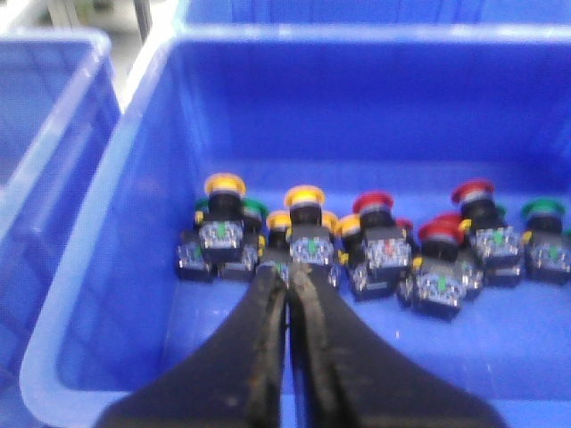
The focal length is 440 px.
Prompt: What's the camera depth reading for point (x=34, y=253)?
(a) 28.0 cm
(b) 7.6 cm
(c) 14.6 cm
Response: a

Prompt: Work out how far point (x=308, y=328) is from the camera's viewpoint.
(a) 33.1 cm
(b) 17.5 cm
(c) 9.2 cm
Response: c

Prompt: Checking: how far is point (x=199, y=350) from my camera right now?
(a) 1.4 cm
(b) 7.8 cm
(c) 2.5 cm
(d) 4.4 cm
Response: b

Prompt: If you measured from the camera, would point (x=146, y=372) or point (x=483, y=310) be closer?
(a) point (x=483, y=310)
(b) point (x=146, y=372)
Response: b

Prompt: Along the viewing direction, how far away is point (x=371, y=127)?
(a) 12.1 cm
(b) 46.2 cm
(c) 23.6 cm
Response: b

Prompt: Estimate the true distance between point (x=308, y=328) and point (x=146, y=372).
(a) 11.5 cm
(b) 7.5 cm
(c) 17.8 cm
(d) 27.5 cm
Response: d

